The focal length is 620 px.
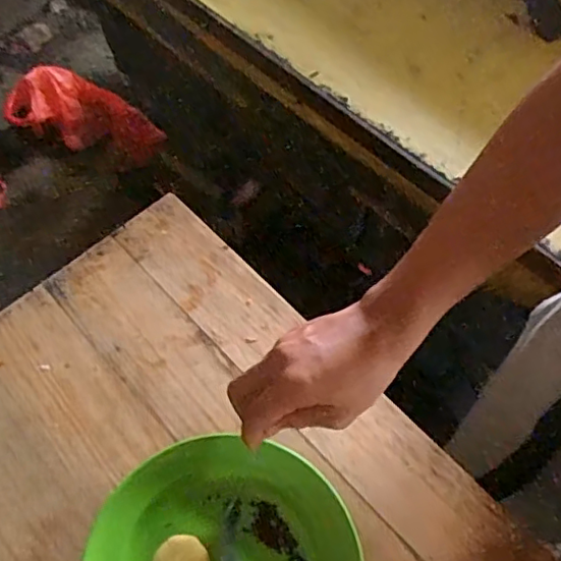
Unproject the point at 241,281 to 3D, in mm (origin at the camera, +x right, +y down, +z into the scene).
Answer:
(-40, 1, 629)

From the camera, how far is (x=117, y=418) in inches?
22.07

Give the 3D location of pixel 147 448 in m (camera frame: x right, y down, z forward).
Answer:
(-0.119, 0.150, 0.550)

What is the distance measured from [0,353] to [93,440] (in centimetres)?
13.1

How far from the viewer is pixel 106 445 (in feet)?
1.795

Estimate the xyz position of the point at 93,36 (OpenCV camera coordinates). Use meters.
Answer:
(-0.561, -0.729, 1.847)

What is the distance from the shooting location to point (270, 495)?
0.526m

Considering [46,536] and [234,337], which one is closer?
[46,536]

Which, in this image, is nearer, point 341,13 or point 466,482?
point 466,482

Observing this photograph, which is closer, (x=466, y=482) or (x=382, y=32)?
(x=466, y=482)

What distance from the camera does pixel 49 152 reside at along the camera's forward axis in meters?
1.671

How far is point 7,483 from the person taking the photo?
0.526 metres

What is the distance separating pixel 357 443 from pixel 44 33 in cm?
184.6

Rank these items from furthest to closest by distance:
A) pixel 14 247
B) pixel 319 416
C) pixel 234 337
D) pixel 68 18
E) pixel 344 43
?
pixel 68 18
pixel 14 247
pixel 344 43
pixel 234 337
pixel 319 416

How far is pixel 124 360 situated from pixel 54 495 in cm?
13.2

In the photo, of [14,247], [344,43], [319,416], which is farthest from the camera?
[14,247]

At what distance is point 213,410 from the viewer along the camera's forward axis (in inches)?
22.29

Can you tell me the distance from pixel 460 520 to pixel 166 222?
16.05 inches

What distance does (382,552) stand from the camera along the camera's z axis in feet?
1.669

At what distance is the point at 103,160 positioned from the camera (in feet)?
5.413

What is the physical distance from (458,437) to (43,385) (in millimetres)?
499

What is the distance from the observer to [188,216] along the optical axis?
677mm

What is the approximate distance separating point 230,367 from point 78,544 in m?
0.198
